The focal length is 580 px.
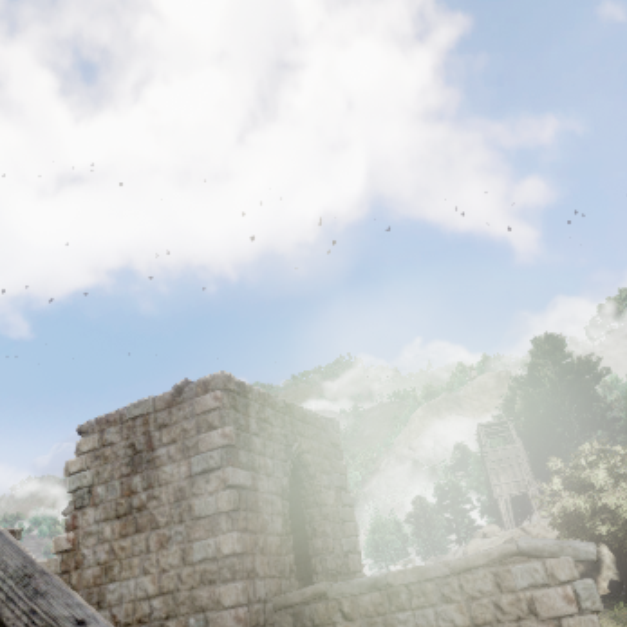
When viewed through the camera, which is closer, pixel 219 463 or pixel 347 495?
pixel 219 463

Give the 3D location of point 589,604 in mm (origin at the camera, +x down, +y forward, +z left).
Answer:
(4656, 9219, -4416)

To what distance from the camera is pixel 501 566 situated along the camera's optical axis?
32.9 ft

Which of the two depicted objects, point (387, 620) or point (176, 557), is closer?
point (387, 620)

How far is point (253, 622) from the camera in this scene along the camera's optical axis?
1099 centimetres

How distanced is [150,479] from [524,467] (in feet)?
138

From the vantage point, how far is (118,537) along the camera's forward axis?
1265 centimetres

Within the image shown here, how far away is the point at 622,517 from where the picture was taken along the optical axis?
26.2 m

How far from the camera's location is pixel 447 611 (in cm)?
1019

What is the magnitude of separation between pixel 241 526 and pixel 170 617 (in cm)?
209

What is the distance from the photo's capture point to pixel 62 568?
42.9 feet

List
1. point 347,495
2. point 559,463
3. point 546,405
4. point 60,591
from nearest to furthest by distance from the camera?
point 60,591
point 347,495
point 559,463
point 546,405

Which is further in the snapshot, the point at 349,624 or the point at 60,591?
the point at 349,624

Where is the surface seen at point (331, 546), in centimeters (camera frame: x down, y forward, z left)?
(581, 1452, -48)

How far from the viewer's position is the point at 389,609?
1065cm

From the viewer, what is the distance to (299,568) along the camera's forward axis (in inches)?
644

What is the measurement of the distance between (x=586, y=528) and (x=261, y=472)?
74.4 ft

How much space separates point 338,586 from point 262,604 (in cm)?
154

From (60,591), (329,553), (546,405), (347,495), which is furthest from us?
(546,405)

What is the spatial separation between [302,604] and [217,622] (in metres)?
1.65

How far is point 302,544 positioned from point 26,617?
1447 centimetres

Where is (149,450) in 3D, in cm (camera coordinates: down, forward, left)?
(308, 1308, 362)

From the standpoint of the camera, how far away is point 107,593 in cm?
1228
